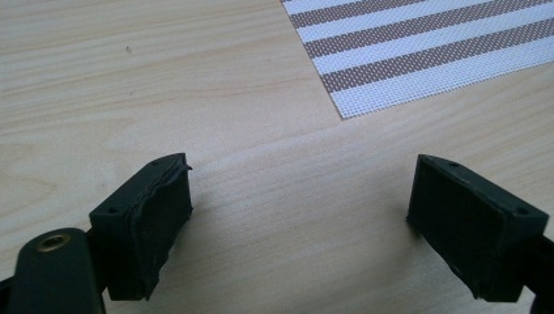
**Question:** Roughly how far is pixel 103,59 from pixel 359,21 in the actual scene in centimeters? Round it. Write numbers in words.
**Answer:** Thirteen centimetres.

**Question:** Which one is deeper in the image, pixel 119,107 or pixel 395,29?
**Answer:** Pixel 395,29.

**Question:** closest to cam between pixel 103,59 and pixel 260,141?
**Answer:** Pixel 260,141.

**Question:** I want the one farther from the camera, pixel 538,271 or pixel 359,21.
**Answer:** Pixel 359,21.

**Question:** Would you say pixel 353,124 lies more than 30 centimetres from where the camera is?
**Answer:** No.

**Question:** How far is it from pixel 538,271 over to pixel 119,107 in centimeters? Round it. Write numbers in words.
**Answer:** Fifteen centimetres.

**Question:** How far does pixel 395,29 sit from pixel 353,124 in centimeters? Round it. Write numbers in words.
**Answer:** Seven centimetres.

